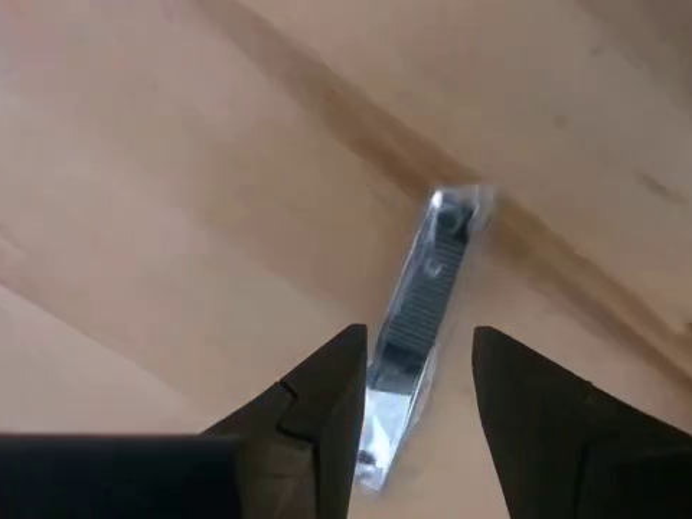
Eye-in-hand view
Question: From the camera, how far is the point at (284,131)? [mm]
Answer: 113

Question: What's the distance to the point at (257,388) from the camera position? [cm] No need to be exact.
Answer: 14

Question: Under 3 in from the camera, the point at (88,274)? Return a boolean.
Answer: false

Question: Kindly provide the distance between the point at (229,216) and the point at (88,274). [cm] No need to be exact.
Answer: 4

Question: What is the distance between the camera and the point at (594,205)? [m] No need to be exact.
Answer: 0.11

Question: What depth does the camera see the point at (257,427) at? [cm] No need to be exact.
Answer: 6

